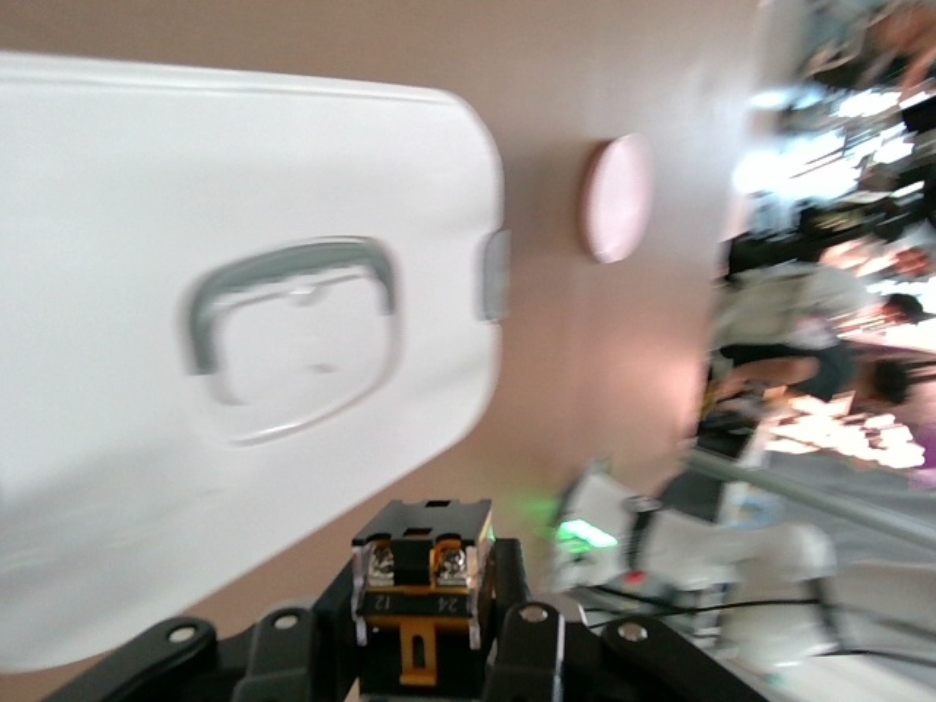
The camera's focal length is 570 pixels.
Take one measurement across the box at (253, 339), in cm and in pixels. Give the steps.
Real size ≈ 24.1 cm
Opposite edges: (253, 73), (253, 566)
Apparent size = 566 - 73 = 493 px
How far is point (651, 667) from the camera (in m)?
0.098
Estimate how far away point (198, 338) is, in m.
0.251
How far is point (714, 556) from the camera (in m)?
0.878
